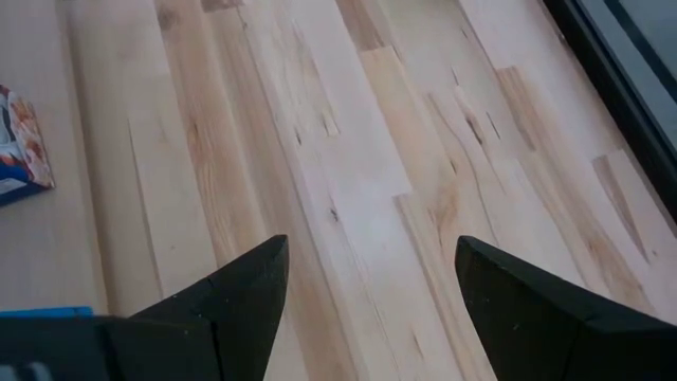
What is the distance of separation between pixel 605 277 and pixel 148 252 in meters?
0.38

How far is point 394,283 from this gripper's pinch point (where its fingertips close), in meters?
0.18

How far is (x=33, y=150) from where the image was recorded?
0.747 feet

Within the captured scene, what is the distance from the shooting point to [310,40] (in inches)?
13.52

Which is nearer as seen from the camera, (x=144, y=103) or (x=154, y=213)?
(x=154, y=213)

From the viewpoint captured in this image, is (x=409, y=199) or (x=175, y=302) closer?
(x=175, y=302)

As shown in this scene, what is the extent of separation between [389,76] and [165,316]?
12.62 inches

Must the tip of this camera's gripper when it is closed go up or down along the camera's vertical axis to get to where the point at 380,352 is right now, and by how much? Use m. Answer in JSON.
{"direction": "down", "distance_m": 0.104}

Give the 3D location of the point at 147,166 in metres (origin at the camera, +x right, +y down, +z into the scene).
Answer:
(-0.167, -0.023, 0.292)

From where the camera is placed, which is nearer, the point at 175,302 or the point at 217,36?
the point at 175,302

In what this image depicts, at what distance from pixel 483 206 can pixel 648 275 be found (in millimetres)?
155

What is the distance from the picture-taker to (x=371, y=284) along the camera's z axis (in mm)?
278

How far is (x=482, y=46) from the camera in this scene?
35.9cm

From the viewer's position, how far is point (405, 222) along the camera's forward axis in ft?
0.97

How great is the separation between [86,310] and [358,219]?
199 millimetres

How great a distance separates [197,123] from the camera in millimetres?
307

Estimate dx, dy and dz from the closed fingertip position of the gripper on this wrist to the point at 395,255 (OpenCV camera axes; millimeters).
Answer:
(33, 33, 177)

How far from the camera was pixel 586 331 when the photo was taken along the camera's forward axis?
5.6 centimetres

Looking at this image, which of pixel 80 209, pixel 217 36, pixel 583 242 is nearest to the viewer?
pixel 80 209

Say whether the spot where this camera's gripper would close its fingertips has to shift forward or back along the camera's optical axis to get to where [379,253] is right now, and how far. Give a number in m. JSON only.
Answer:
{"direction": "forward", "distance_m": 0.177}

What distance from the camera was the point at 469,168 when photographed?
1.034ft

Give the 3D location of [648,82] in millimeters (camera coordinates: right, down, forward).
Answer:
(321, -117, 356)

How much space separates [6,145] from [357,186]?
23.8 centimetres

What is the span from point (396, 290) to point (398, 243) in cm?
3.8

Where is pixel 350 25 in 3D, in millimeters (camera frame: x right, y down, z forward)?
(8, -173, 353)

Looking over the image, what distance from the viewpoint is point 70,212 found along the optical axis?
0.761ft

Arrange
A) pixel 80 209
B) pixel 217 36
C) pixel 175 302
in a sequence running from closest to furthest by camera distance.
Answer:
1. pixel 175 302
2. pixel 80 209
3. pixel 217 36
